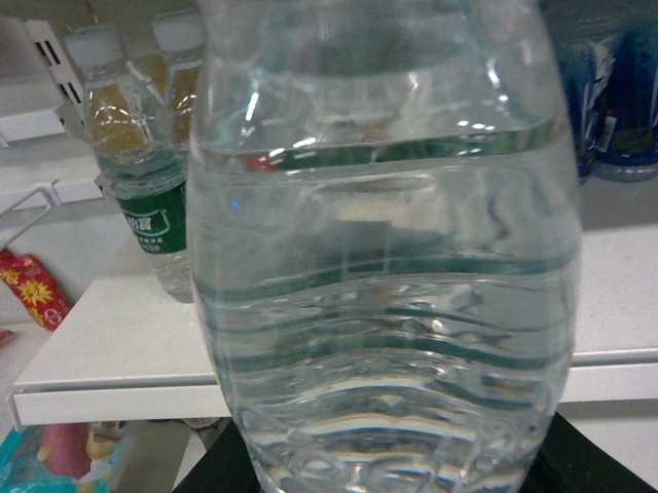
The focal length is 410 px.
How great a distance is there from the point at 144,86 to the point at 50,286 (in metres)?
0.595

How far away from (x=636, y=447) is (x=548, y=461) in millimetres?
589

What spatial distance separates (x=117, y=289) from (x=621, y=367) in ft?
1.461

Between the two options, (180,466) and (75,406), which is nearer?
(75,406)

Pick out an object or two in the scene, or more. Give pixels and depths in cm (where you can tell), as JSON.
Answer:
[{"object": "shelf", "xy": [114, 359], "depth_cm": 34.2}, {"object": "water", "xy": [386, 258]}]

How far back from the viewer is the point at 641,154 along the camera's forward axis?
0.409 meters

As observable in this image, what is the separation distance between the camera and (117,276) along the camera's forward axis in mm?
439

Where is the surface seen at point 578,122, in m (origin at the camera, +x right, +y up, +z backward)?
(0.237, 0.131, -0.394)

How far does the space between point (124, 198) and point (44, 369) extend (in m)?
0.168

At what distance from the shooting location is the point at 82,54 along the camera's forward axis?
264 mm

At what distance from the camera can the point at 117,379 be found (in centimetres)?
32.6

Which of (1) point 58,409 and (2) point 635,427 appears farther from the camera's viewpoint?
(2) point 635,427

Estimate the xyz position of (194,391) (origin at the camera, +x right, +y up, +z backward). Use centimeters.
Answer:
(-10.8, -10.4, -31.3)

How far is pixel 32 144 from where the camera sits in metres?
0.567

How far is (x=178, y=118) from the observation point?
0.938 ft

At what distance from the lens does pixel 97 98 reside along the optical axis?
0.283m

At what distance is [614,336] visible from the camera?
28.5cm

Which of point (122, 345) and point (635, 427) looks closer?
point (122, 345)
